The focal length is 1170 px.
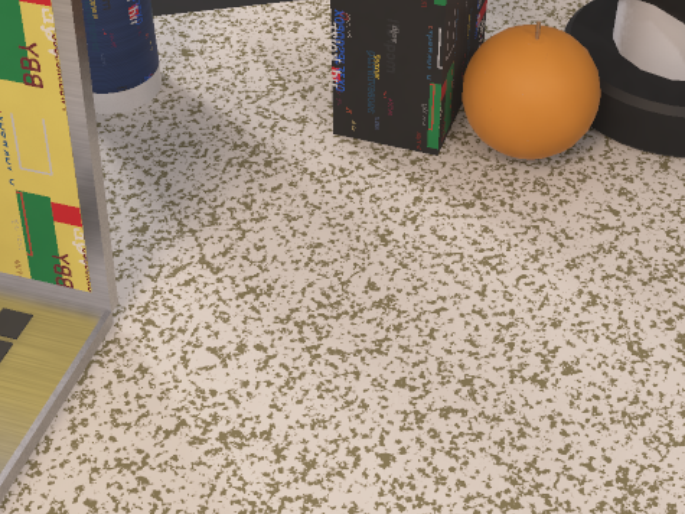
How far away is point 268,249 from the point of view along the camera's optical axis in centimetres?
61.2

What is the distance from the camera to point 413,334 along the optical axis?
56.7 cm

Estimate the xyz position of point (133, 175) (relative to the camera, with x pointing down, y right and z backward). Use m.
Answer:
(-0.046, -0.118, -0.657)

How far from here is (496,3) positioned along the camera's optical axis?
30.92 inches

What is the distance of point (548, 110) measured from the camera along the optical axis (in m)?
0.616

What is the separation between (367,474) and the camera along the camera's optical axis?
0.508 m

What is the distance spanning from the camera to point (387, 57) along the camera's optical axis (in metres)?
0.632

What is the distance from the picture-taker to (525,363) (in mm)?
552

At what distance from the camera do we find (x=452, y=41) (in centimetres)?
63.2

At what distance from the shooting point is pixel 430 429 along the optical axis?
20.66 inches
